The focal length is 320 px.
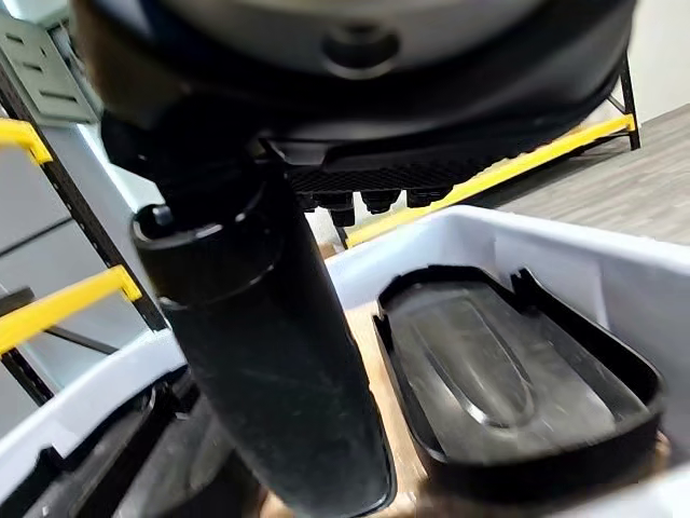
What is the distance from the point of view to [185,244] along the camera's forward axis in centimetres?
5.9

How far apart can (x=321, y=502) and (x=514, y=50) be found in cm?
11.2

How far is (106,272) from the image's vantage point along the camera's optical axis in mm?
813

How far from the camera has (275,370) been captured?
0.07 m

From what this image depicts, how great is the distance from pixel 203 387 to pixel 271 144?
2.17 inches

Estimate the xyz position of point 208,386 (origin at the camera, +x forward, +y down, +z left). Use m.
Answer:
(0.073, 0.026, 0.030)

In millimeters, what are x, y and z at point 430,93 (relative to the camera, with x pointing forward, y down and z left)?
(49, -27, -13)

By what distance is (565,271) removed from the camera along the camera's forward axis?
198 millimetres

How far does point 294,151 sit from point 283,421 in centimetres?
6.1

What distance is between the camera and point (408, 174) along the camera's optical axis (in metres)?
0.07

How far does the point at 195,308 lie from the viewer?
64 millimetres

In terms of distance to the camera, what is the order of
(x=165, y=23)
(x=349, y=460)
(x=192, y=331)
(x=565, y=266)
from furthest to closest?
(x=565, y=266), (x=349, y=460), (x=192, y=331), (x=165, y=23)

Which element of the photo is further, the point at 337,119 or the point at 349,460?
the point at 349,460

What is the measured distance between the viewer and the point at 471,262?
34.7 centimetres

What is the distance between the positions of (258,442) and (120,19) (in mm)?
85

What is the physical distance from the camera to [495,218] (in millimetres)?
280

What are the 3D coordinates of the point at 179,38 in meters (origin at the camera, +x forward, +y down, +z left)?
(0.045, -0.032, 0.023)

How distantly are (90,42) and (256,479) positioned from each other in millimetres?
244

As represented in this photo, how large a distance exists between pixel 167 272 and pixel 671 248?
0.602 feet

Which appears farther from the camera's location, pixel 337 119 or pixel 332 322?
pixel 332 322

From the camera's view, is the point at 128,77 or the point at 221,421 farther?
the point at 221,421

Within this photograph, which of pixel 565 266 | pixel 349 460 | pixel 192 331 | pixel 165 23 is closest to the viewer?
pixel 165 23

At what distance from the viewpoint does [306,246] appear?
70 millimetres
